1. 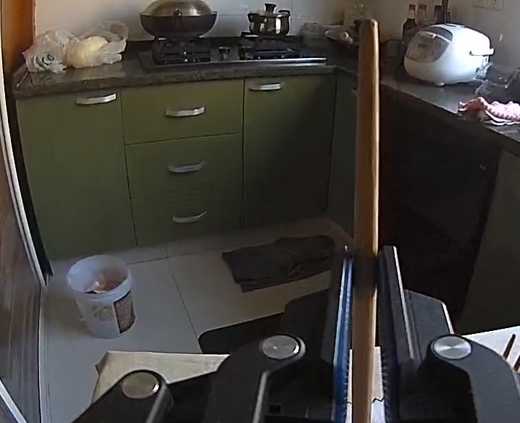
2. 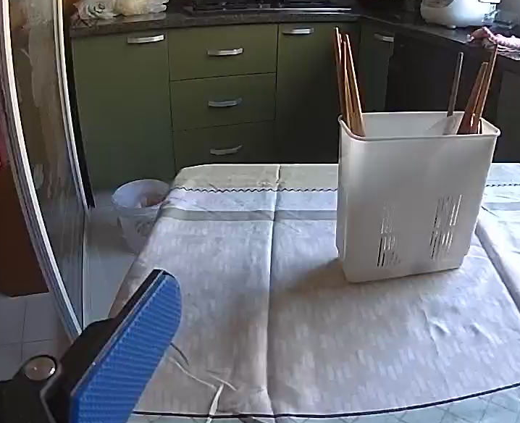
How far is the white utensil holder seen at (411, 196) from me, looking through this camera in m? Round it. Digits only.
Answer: 0.4
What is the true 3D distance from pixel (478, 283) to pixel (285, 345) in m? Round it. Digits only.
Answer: 0.2
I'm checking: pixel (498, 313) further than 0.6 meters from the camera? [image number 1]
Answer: Yes.
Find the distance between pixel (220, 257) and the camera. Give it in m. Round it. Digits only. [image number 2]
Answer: 0.5
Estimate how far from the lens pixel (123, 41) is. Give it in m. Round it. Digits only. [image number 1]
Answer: 1.7
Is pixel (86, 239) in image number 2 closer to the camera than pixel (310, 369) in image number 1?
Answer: No.
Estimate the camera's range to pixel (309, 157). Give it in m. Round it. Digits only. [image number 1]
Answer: 1.9
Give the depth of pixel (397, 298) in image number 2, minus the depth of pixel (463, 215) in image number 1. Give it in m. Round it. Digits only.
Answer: -0.8
